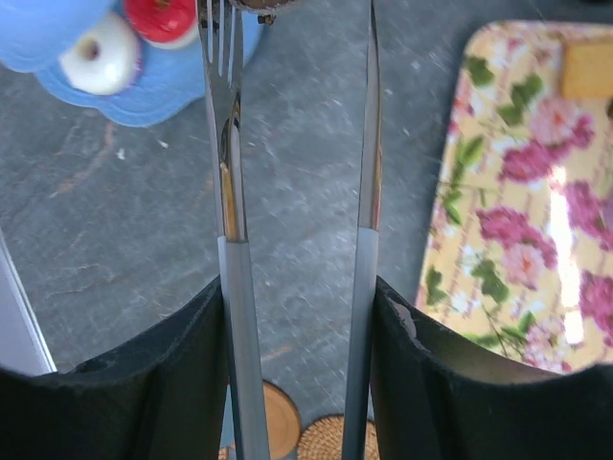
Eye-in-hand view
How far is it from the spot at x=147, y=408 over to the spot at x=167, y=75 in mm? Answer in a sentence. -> The direct distance between the spot at x=147, y=408 and the spot at x=167, y=75 works out to 342 millimeters.
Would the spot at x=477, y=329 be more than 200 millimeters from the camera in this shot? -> Yes.
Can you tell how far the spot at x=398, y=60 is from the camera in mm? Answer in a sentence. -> In this image, the depth of the spot at x=398, y=60 is roughly 308 millimeters.
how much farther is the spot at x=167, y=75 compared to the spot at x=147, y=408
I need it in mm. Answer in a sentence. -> Behind the spot at x=147, y=408, at a greater camera distance, sits the spot at x=167, y=75, by 288 millimeters.
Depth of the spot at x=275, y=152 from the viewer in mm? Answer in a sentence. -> In this image, the depth of the spot at x=275, y=152 is roughly 348 millimeters.
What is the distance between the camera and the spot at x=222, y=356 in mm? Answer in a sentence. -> The distance from the camera to the spot at x=222, y=356 comes out to 113 millimeters.
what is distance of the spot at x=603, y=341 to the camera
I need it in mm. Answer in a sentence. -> The depth of the spot at x=603, y=341 is 310 millimeters.
